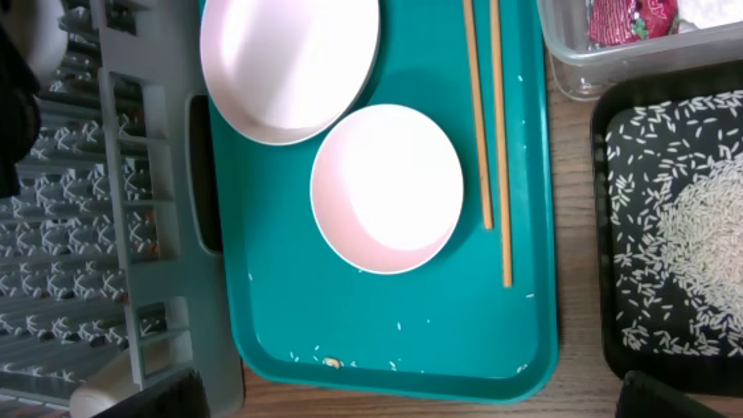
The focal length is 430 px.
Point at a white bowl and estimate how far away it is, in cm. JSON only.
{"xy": [385, 173], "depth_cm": 34.6}
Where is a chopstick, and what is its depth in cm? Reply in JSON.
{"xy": [485, 184], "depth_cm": 31.9}
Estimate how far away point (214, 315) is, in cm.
41.4
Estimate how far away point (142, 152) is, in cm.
36.7
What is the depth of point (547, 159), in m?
0.290
